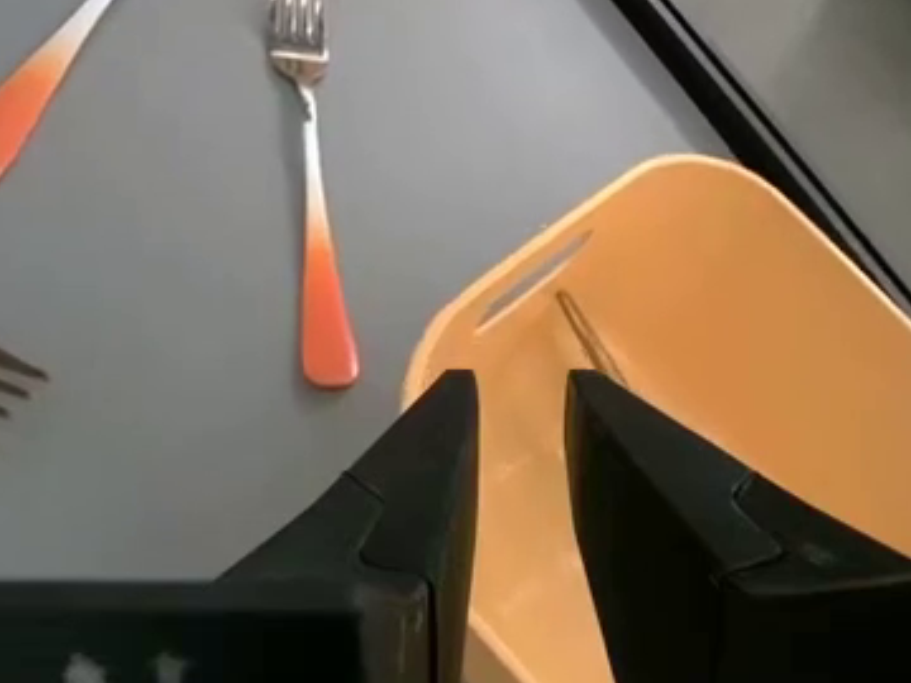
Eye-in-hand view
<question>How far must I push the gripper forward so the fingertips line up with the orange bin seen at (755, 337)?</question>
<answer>0.130 m.</answer>
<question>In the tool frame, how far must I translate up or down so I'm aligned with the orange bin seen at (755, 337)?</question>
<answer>0.051 m down.</answer>
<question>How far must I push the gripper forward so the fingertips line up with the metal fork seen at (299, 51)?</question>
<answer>0.215 m.</answer>
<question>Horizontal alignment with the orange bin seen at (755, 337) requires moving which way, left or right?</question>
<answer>Right.</answer>
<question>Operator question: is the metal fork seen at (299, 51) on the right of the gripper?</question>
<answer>No.</answer>
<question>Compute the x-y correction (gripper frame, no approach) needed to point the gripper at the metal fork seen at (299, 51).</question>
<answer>0.070 m left and 0.024 m up.</answer>
